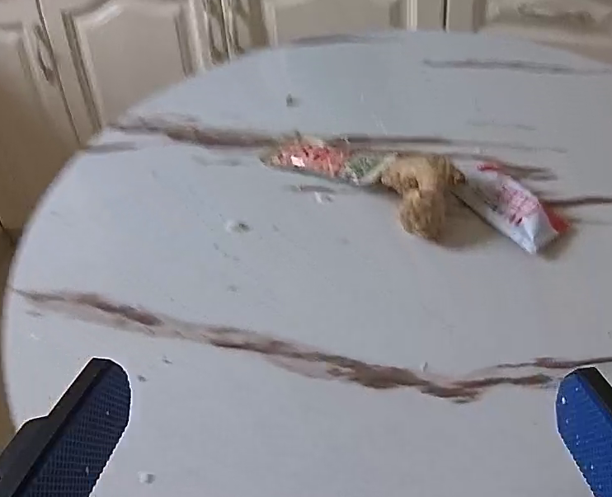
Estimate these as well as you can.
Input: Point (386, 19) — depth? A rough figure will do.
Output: 90 centimetres
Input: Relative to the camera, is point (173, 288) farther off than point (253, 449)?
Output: yes
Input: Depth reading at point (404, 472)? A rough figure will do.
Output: 17 centimetres
